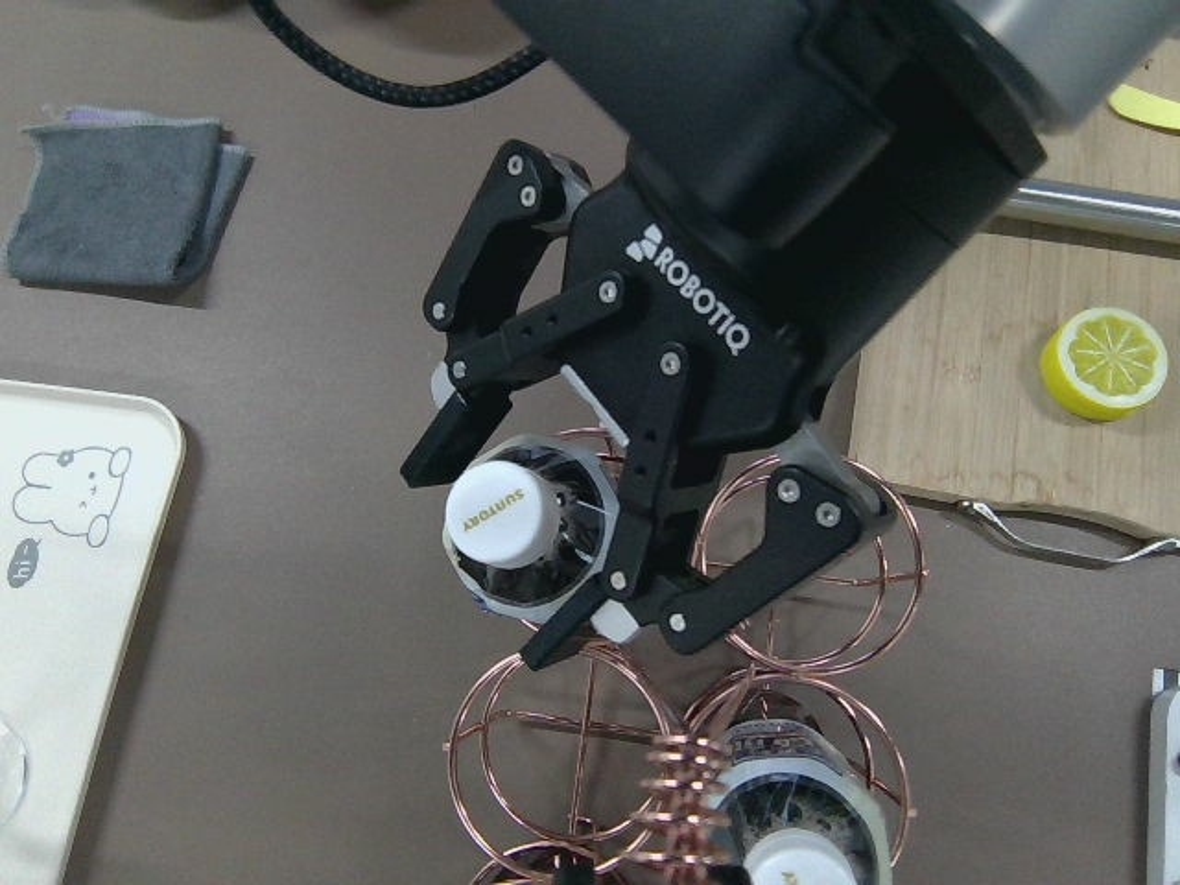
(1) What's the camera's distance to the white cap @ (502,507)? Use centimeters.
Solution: Approximately 25.0cm.
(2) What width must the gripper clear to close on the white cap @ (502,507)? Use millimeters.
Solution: The white cap @ (502,507): about 34mm.
